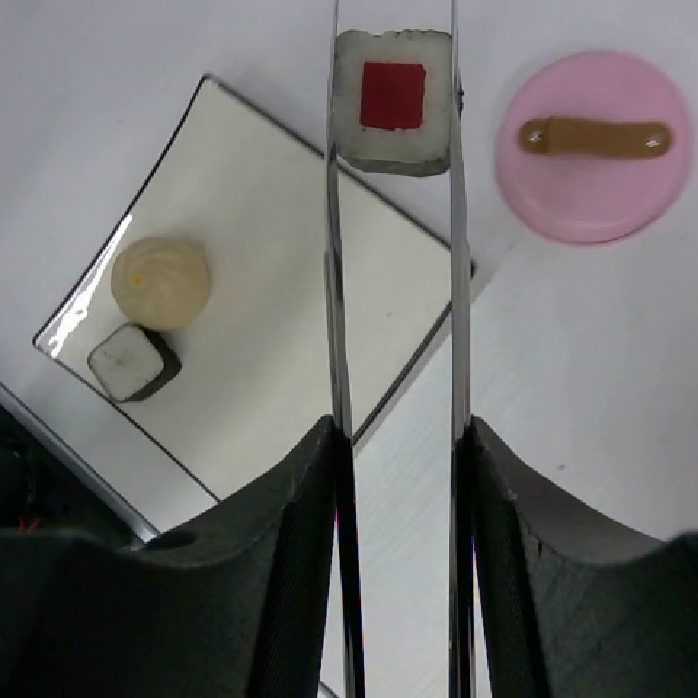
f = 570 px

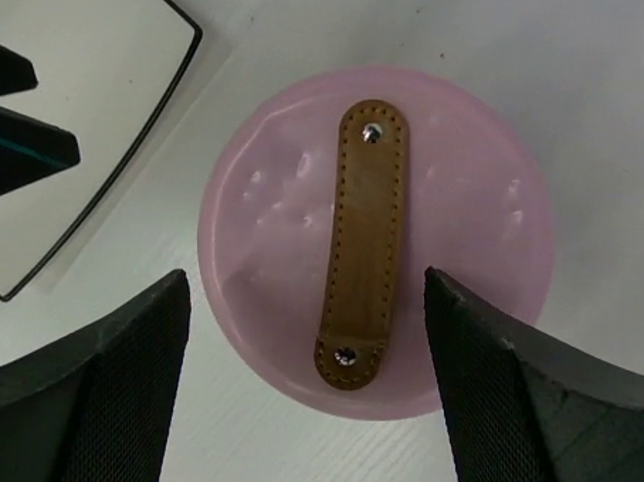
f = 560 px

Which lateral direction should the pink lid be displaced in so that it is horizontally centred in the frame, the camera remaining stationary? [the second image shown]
left

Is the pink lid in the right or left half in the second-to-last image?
right

